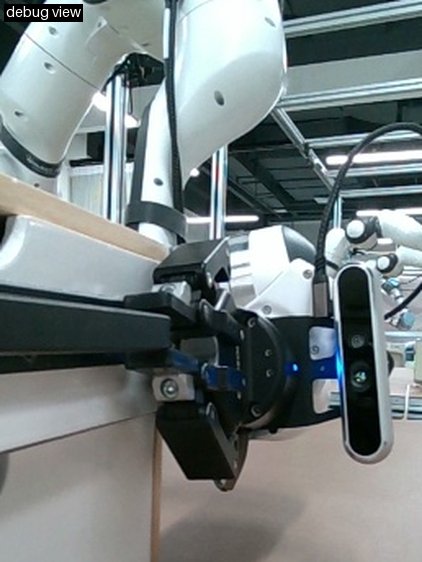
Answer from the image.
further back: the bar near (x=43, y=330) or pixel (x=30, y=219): pixel (x=30, y=219)
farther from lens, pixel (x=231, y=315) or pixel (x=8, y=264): pixel (x=231, y=315)
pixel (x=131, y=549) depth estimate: 0.30 m
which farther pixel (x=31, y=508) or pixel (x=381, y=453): pixel (x=381, y=453)
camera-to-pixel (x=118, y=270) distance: 0.27 m
